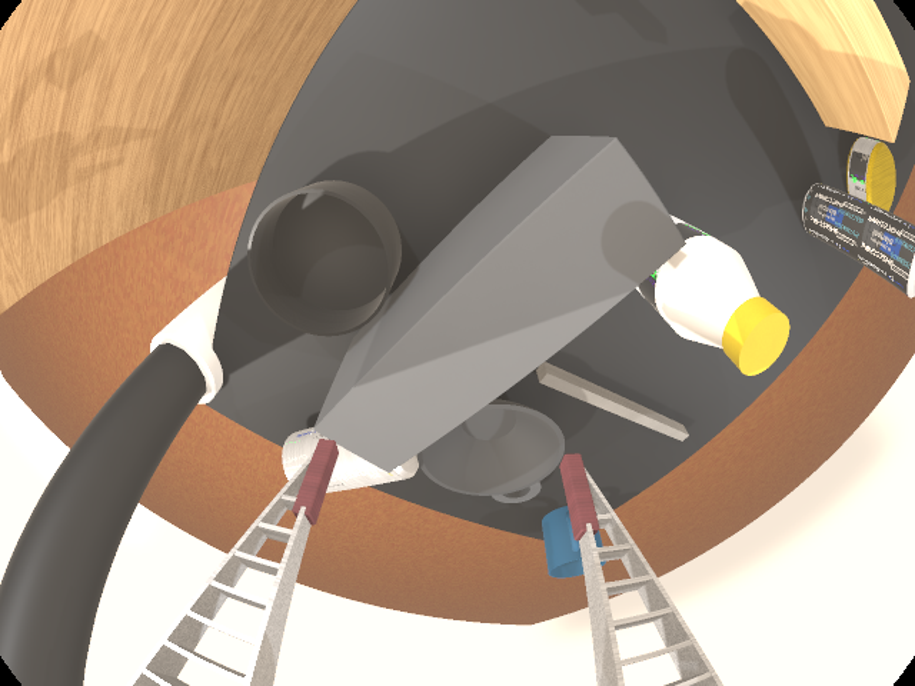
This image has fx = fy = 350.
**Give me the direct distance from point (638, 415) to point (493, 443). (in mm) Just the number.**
143

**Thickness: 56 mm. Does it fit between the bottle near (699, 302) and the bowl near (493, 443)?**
Yep

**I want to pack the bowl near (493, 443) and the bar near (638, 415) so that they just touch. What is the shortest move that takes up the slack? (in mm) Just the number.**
22

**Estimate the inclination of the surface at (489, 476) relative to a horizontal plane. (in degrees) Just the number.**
52

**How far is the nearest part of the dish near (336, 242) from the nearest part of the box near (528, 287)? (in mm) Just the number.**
4

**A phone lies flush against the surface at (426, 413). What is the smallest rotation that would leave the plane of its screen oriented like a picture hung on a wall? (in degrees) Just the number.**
90

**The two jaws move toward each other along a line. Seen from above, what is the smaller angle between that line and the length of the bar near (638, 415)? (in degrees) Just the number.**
24

